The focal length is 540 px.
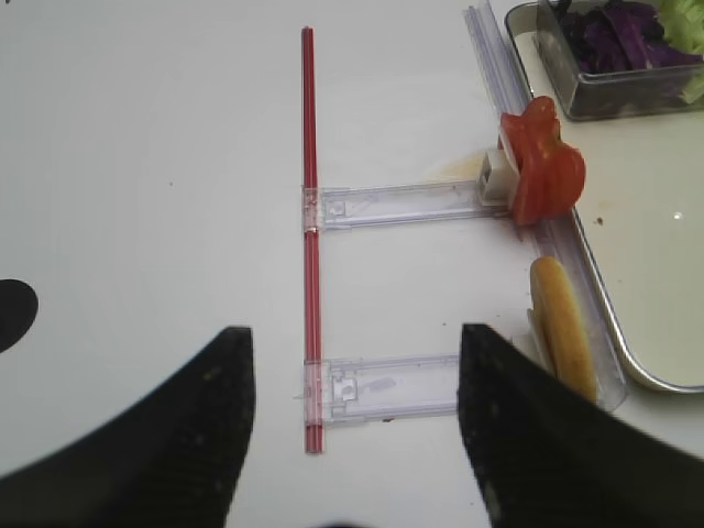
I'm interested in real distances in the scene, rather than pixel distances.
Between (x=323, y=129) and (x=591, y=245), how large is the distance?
230 millimetres

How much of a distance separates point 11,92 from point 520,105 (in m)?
0.466

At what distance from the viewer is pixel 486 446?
0.099m

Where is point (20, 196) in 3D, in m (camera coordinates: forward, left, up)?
(0.437, 0.268, 0.034)

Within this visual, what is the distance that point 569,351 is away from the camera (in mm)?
243

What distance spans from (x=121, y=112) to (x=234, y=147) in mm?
118

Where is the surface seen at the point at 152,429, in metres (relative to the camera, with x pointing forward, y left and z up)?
(0.075, 0.028, -0.027)

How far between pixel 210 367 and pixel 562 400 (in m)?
0.058

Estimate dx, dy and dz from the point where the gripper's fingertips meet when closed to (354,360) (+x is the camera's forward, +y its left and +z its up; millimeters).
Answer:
(223, 0, -50)

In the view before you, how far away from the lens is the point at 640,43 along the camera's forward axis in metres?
0.432

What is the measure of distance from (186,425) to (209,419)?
0.011 meters

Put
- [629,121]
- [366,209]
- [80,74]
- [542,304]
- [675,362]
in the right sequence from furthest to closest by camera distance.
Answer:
1. [80,74]
2. [629,121]
3. [366,209]
4. [675,362]
5. [542,304]

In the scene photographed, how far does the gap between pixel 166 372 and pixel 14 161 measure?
0.251 metres

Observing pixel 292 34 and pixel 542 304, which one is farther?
pixel 292 34

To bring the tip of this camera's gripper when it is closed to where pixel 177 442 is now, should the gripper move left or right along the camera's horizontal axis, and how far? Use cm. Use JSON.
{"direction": "left", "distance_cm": 2.5}

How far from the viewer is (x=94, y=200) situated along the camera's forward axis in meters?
0.430

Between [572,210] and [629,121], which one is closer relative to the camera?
[572,210]

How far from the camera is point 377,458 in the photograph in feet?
1.022

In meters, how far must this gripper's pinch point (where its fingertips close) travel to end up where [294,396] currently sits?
0.227

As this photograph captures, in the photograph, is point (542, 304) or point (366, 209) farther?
point (366, 209)

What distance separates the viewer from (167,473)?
0.068 m

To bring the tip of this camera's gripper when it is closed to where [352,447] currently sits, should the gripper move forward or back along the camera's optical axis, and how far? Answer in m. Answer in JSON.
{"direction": "forward", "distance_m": 0.195}

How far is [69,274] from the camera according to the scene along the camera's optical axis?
0.393 metres

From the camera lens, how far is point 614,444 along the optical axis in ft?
0.230

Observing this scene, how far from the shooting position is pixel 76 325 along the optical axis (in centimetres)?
37.0

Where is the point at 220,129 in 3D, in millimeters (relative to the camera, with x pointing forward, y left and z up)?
(466, 115, 94)

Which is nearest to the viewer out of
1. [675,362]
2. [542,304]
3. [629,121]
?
[542,304]
